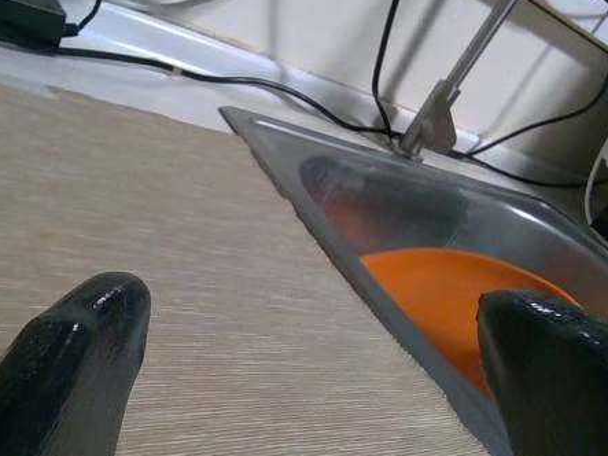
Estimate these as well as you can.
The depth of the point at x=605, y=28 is 713 mm.
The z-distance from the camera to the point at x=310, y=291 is 293 mm.
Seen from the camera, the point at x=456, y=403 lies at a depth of 270 mm.
